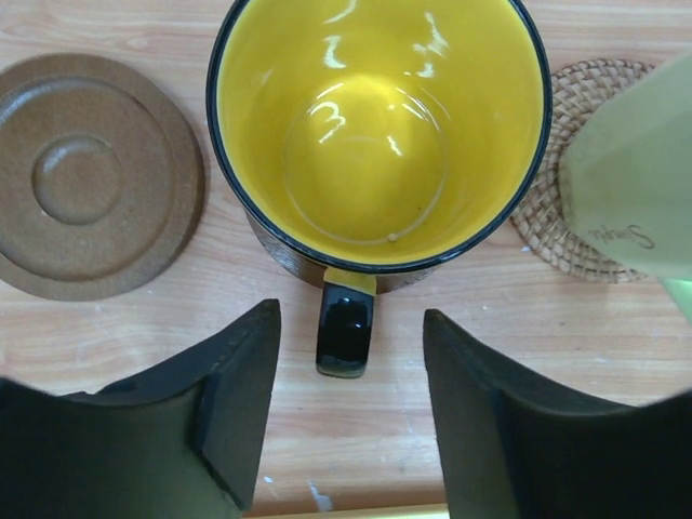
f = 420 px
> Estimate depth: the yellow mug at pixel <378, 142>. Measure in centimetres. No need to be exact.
18 centimetres.
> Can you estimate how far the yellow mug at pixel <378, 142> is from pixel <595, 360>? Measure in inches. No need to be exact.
Around 6 inches, point to point.
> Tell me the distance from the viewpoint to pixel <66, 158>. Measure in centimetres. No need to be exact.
That's 19 centimetres.
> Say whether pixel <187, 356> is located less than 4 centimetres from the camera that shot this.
No.
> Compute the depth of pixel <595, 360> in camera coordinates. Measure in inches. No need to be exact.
I'd say 8 inches.
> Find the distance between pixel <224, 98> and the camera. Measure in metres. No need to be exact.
Estimated at 0.11 metres.
